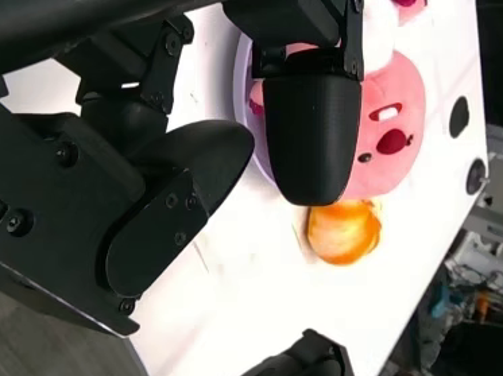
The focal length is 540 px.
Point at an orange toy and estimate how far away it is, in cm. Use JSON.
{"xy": [341, 231], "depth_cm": 47.8}
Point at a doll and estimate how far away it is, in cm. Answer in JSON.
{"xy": [389, 115], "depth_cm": 35.7}
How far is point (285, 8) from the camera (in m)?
0.122
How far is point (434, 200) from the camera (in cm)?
73.6
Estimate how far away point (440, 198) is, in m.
0.748
